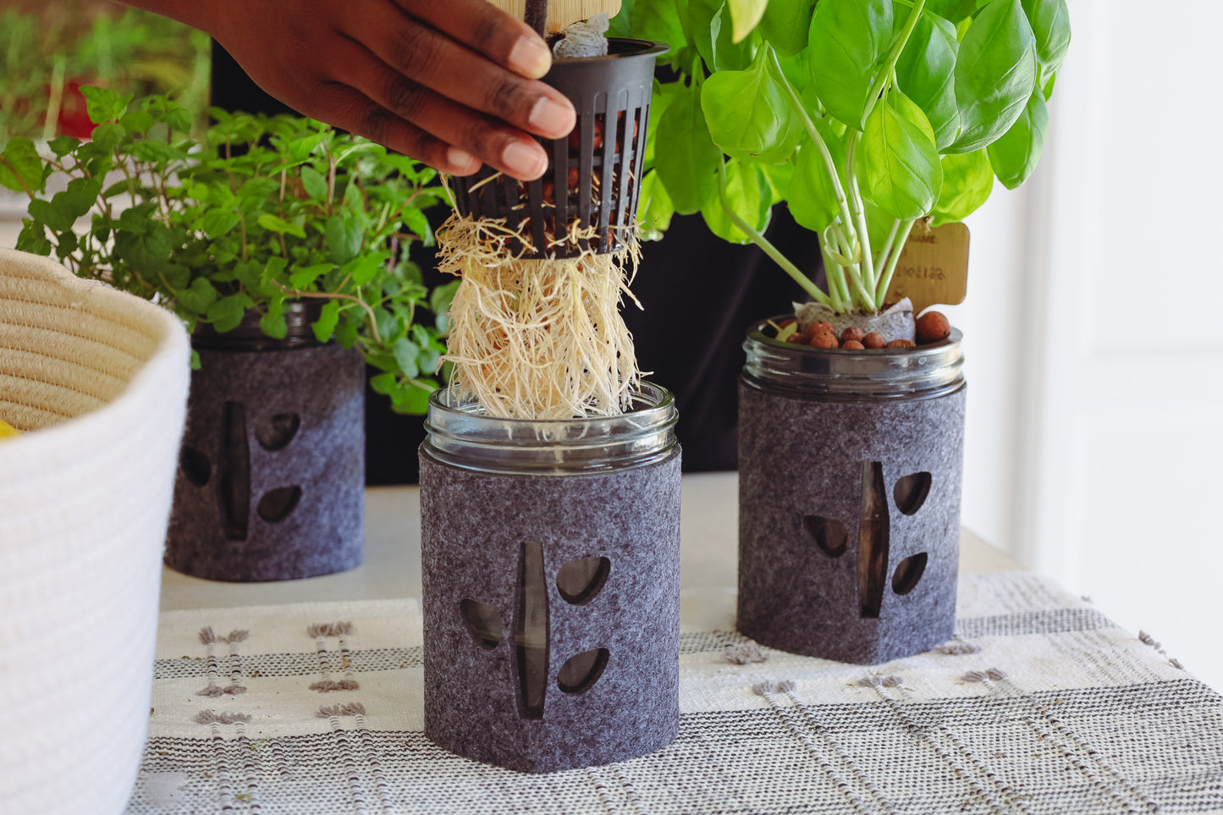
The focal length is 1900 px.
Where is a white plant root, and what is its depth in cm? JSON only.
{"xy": [536, 327], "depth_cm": 71.4}
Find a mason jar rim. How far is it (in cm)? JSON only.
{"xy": [549, 436], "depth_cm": 70.7}
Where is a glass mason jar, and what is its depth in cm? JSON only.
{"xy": [549, 585], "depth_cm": 70.9}
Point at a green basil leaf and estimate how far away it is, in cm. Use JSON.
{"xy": [932, 74], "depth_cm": 73.4}
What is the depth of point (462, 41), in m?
0.639
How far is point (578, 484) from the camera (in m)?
0.702
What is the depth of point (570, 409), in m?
0.721
